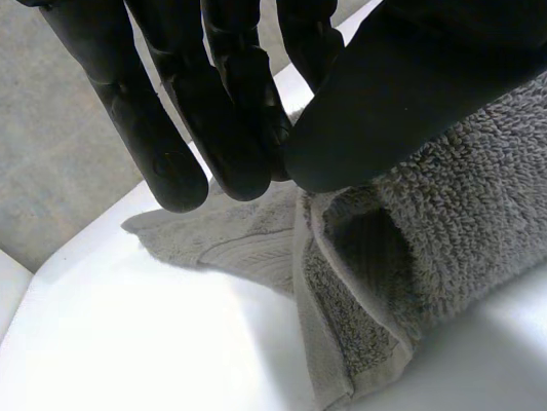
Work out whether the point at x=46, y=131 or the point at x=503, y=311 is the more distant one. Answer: The point at x=46, y=131
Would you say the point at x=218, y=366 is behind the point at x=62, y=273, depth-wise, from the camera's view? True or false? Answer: False
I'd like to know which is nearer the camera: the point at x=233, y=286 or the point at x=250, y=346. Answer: The point at x=250, y=346
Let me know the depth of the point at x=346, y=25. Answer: ~0.660 metres
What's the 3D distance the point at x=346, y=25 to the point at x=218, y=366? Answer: ~0.605 metres
